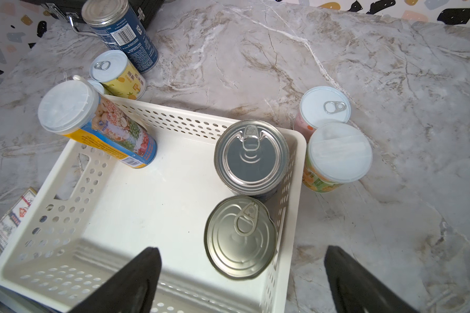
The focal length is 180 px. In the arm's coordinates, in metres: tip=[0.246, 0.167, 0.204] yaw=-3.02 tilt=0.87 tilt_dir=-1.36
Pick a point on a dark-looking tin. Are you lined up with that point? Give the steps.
Dark-looking tin: pixel (239, 232)
Going straight down, the gripper lands at: (253, 246)
Offset right in the picture: about -0.014 m
Offset up in the picture: about 0.013 m
Picture right, in the arm's axes = (cos(yaw), sin(yaw)) = (cos(-3.02), sin(-3.02)) = (-0.993, -0.121)
Picture up, in the arm's axes = (-sin(yaw), cos(yaw)) = (0.121, -0.993)
Move = offset right * picture right + offset up * picture up = -0.014 * (-0.993, -0.121) + 0.013 * (0.121, -0.993) = (0.015, -0.011) m
Target = tip + move = (0.246, 0.167) + (0.015, -0.011) = (0.261, 0.156) m
Distance to move = sqrt(0.015^2 + (-0.011)^2) = 0.019 m
Lined up (within 0.02 m)? 0.019 < 0.02, so yes
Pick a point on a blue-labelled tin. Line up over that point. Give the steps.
Blue-labelled tin: pixel (110, 17)
Going straight down, the gripper lands at: (253, 246)
Offset right in the picture: about -0.242 m
Offset up in the picture: about 0.334 m
Picture right, in the arm's axes = (cos(yaw), sin(yaw)) = (cos(-3.02), sin(-3.02)) = (-0.993, -0.121)
Picture up, in the arm's axes = (-sin(yaw), cos(yaw)) = (0.121, -0.993)
Move = offset right * picture right + offset up * picture up = -0.242 * (-0.993, -0.121) + 0.334 * (0.121, -0.993) = (0.281, -0.302) m
Target = tip + move = (0.246, 0.167) + (0.281, -0.302) = (0.527, -0.135) m
Distance to move = sqrt(0.281^2 + (-0.302)^2) = 0.413 m
Lined up already (within 0.02 m)? 0.413 >= 0.02, so no
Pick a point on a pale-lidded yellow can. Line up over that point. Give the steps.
Pale-lidded yellow can: pixel (112, 70)
Going straight down, the gripper lands at: (253, 246)
Offset right in the picture: about -0.264 m
Offset up in the picture: about 0.277 m
Picture right, in the arm's axes = (cos(yaw), sin(yaw)) = (cos(-3.02), sin(-3.02)) = (-0.993, -0.121)
Picture up, in the arm's axes = (-sin(yaw), cos(yaw)) = (0.121, -0.993)
Move = offset right * picture right + offset up * picture up = -0.264 * (-0.993, -0.121) + 0.277 * (0.121, -0.993) = (0.296, -0.243) m
Target = tip + move = (0.246, 0.167) + (0.296, -0.243) = (0.542, -0.076) m
Distance to move = sqrt(0.296^2 + (-0.243)^2) = 0.383 m
Lined up already (within 0.02 m)? 0.383 >= 0.02, so no
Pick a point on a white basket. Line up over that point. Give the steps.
White basket: pixel (128, 210)
Going straight down, the gripper lands at: (253, 246)
Offset right in the picture: about -0.220 m
Offset up in the picture: about 0.046 m
Picture right, in the arm's axes = (cos(yaw), sin(yaw)) = (cos(-3.02), sin(-3.02)) = (-0.993, -0.121)
Picture up, in the arm's axes = (-sin(yaw), cos(yaw)) = (0.121, -0.993)
Move = offset right * picture right + offset up * picture up = -0.220 * (-0.993, -0.121) + 0.046 * (0.121, -0.993) = (0.224, -0.019) m
Target = tip + move = (0.246, 0.167) + (0.224, -0.019) = (0.470, 0.148) m
Distance to move = sqrt(0.224^2 + (-0.019)^2) = 0.225 m
Lined up already (within 0.02 m)? 0.225 >= 0.02, so no
